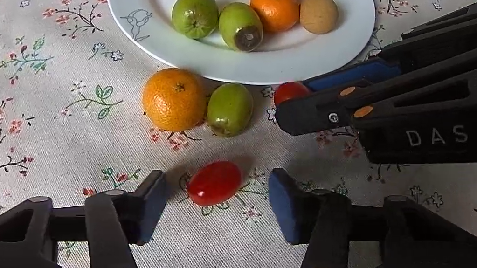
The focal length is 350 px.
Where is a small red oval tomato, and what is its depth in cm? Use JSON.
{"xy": [215, 182], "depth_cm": 15.9}
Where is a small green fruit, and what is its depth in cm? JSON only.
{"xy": [231, 102], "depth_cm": 18.0}
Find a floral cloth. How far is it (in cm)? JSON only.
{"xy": [5, 79], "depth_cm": 20.4}
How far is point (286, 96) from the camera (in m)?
0.174
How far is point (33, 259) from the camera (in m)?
0.060
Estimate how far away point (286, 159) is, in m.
0.182
